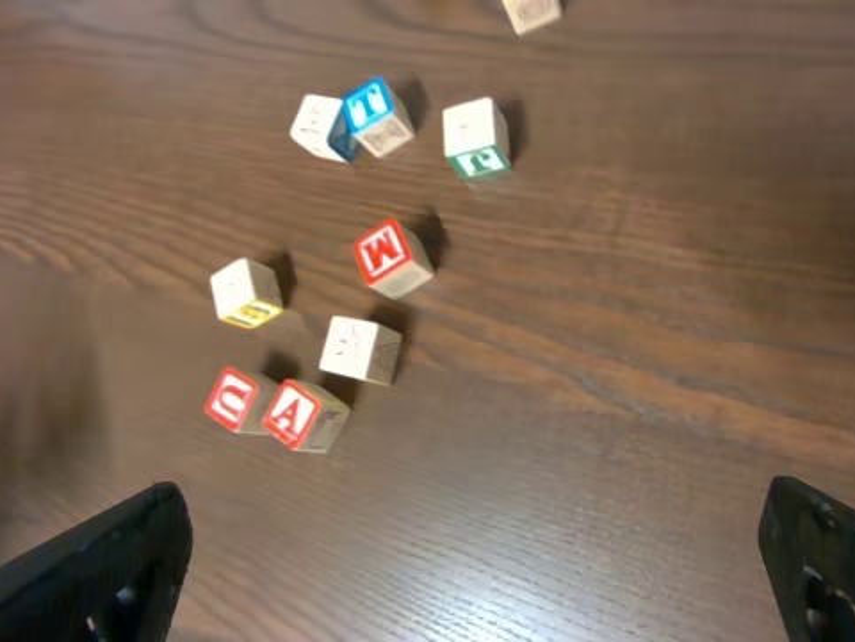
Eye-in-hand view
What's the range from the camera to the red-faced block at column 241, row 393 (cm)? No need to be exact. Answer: 34 cm
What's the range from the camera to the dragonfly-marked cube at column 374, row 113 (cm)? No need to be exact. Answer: 34 cm
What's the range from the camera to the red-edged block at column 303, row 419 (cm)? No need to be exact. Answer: 31 cm
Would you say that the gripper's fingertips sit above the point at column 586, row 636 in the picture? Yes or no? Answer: Yes
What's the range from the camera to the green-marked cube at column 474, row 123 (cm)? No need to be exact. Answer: 32 cm
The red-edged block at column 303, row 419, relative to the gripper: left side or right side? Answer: Left
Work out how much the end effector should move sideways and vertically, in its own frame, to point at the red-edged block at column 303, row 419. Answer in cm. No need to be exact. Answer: 9 cm left / 11 cm down
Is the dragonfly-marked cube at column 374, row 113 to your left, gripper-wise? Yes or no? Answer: Yes
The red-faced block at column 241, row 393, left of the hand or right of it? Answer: Left
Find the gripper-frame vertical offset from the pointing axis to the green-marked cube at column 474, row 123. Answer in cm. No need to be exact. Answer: 4 cm up
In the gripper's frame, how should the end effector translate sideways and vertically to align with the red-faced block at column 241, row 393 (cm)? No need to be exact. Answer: 13 cm left / 11 cm down
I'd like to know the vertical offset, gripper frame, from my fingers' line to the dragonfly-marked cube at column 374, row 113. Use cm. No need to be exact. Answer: 4 cm up
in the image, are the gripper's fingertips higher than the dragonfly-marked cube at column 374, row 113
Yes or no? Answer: No
